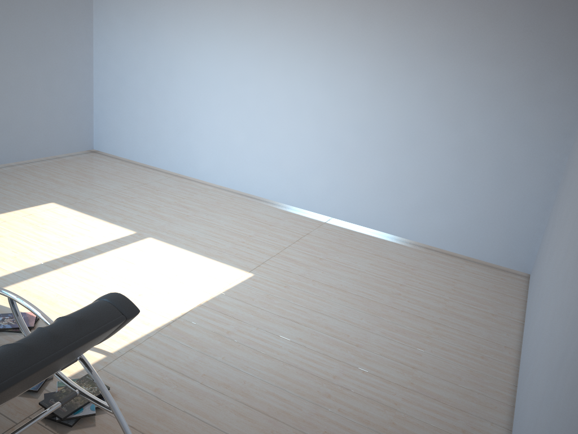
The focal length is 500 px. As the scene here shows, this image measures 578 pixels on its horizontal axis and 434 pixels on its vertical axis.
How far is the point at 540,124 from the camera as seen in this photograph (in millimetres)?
4877

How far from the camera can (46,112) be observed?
681cm

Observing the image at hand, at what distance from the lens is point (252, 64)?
6.13 m

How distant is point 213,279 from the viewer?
4.34 meters

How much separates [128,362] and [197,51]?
449 centimetres

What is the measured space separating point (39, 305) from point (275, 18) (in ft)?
13.3

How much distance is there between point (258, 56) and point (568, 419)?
17.4ft

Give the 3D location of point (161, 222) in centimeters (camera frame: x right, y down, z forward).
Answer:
(-138, 6, 540)

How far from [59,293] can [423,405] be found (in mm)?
2736

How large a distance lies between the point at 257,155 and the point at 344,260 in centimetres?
206

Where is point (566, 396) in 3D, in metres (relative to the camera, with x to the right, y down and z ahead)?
(0.98, 0.63, 1.76)

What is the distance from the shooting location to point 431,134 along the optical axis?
5.37m

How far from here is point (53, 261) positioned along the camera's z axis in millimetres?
4271

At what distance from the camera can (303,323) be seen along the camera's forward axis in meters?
3.85

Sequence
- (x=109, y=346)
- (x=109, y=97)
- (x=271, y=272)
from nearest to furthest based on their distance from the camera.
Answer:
(x=109, y=346), (x=271, y=272), (x=109, y=97)

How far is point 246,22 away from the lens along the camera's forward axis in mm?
6026

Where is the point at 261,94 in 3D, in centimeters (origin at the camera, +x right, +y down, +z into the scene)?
(-34, -151, 618)

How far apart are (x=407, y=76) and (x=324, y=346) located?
3146 millimetres

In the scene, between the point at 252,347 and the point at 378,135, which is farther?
the point at 378,135

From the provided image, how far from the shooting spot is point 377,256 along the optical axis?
5.30m

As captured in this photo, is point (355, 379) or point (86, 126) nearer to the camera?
point (355, 379)

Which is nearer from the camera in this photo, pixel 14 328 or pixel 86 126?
pixel 14 328

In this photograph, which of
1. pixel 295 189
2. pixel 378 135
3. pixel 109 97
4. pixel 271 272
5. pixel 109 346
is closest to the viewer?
pixel 109 346
